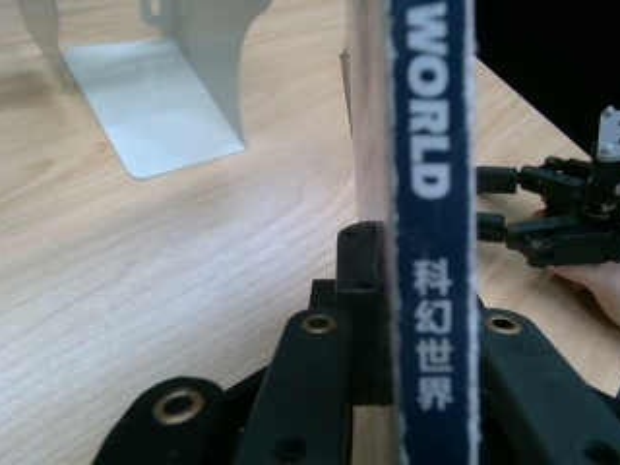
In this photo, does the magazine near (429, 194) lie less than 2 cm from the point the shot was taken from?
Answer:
No.
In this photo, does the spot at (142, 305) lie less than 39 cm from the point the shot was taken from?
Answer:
Yes.
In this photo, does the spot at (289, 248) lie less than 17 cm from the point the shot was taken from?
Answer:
No.
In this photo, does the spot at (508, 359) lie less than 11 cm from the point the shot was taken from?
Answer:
Yes.
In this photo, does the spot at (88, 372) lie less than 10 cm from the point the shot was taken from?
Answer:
No.
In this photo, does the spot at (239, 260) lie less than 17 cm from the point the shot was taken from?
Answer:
No.
